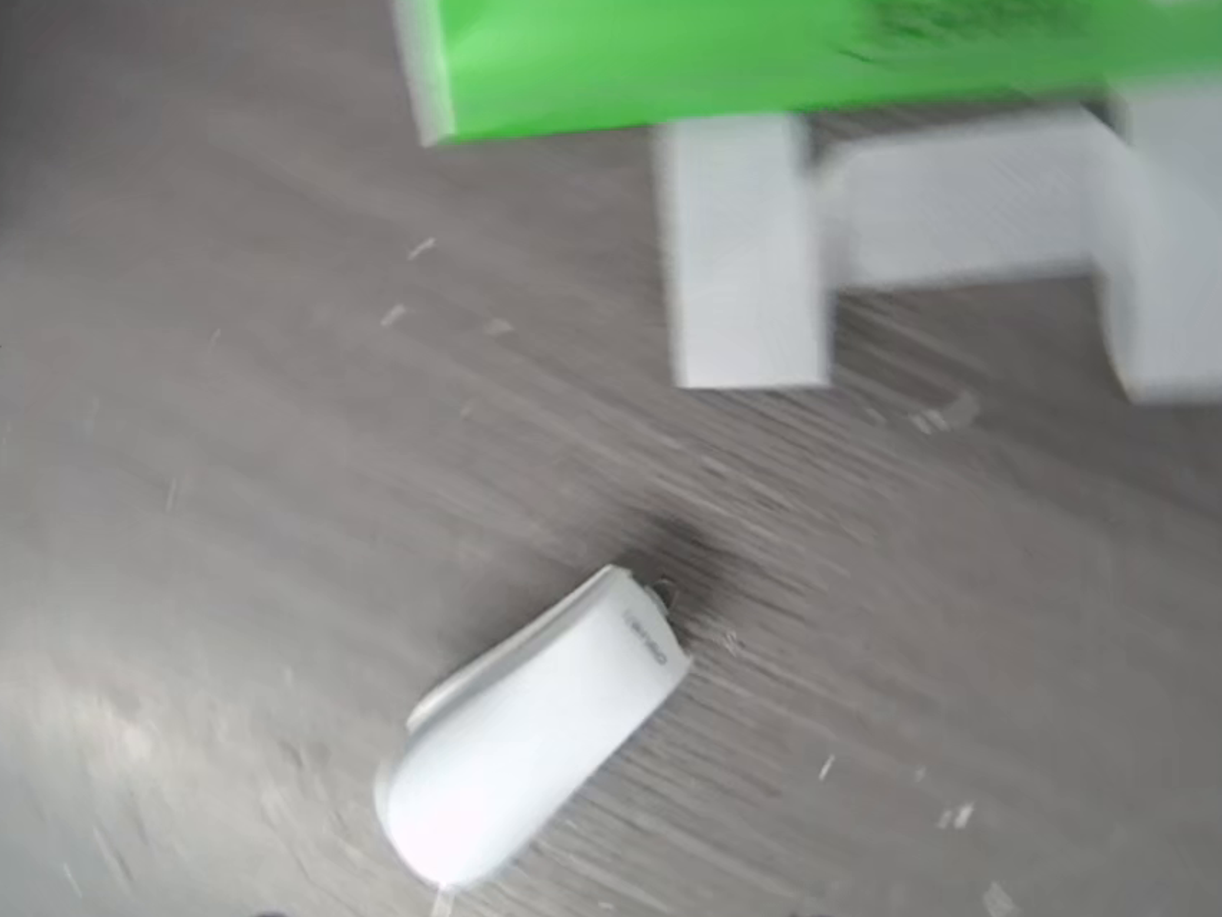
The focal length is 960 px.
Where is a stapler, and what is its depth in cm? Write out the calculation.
Position in the image: (532, 726)
Opposite edges: (395, 851), (654, 592)
Size in pixels = √((654 - 395)² + (851 - 592)²) = 366 px
Physical size ≈ 6.1 cm
Depth = focal length × physical size / size in pixels = 960 × 6.1 / 366 = 16.0 cm
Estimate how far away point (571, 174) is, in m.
0.19
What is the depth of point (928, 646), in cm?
18.6
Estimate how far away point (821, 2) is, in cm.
16.3
